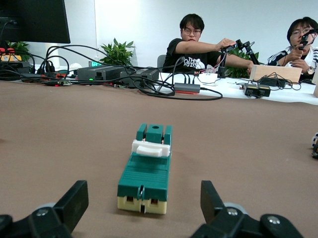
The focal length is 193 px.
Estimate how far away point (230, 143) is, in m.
0.318
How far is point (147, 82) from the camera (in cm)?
70.3
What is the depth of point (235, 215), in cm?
10.3
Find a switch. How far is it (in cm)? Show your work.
Position in the image: (147, 171)
Opposite edges: (125, 166), (169, 170)
Apparent size = √((169 - 125)² + (170 - 166)²) = 44 px
Physical size ≈ 4.3 cm
Depth = focal length · physical size / apparent size = 193 · 4.3 / 44 = 18.9 cm
